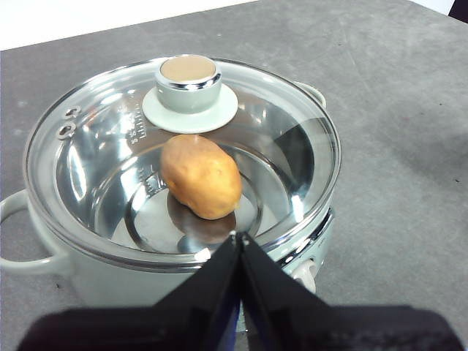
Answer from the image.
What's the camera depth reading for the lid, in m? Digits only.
0.299
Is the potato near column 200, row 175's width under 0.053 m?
nope
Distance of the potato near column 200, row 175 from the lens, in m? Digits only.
0.286
